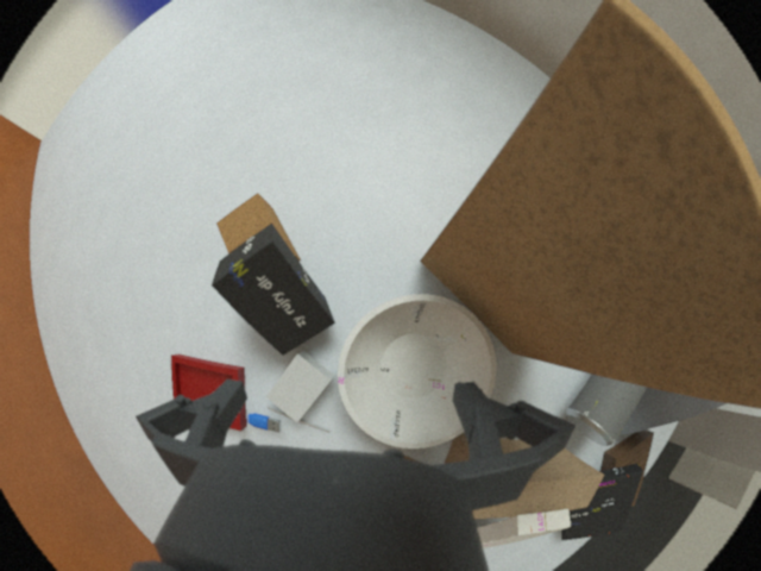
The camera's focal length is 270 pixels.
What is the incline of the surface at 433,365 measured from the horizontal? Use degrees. 0
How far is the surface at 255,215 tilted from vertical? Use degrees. 90
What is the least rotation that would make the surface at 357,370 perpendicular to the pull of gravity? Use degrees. 55
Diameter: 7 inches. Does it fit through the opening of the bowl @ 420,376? no
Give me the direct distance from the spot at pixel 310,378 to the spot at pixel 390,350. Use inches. 3
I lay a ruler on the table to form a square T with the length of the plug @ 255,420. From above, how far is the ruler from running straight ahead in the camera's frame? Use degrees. 7
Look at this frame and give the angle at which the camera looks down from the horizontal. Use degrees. 84
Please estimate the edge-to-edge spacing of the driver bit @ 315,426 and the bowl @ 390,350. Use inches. 2
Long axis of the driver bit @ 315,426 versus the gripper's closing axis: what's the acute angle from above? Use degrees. 19
